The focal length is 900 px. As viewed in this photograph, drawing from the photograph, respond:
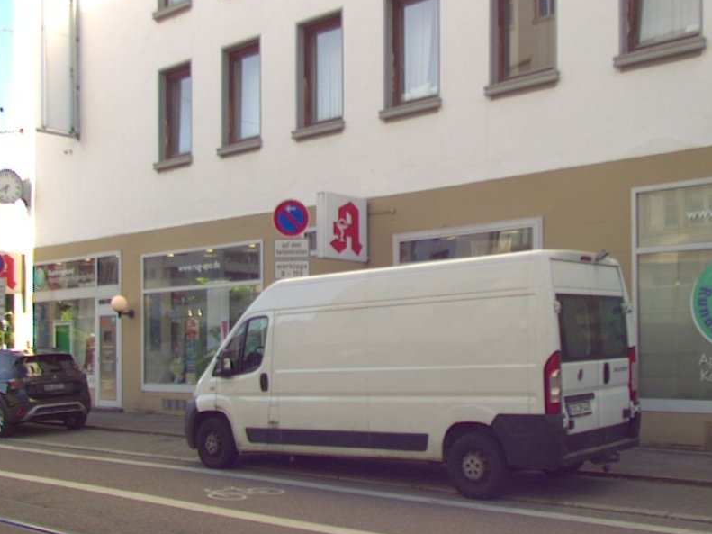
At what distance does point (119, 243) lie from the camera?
20274 mm

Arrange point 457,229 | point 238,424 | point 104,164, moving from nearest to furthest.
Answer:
point 238,424 → point 457,229 → point 104,164

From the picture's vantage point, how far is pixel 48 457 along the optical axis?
44.4 feet

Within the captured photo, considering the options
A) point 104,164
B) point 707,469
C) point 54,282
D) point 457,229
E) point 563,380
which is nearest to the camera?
point 563,380

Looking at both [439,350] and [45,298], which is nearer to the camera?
[439,350]

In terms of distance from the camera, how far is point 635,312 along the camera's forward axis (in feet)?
33.1

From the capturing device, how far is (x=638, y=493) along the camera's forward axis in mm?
9318

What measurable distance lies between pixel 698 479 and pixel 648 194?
417cm

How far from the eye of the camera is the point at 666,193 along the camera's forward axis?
12192mm

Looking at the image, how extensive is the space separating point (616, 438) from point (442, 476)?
2.21m

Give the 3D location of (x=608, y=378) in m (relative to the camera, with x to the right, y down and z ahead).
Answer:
(2.68, 1.16, 9.51)

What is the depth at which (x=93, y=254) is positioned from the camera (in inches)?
824

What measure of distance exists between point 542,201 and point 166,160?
938 cm

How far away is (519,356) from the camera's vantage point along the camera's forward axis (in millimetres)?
8806

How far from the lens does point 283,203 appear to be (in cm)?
1450

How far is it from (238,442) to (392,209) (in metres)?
5.38

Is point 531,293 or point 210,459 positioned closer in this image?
point 531,293

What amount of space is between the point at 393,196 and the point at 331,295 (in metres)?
4.99

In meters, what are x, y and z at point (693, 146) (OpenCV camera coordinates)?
(4.42, -1.52, 11.94)

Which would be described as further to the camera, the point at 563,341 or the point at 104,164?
the point at 104,164

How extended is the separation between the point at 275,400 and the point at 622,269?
4.33m

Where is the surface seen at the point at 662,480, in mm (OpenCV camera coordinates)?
(3414, 2315, 9910)

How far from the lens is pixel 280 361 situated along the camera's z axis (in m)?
10.9
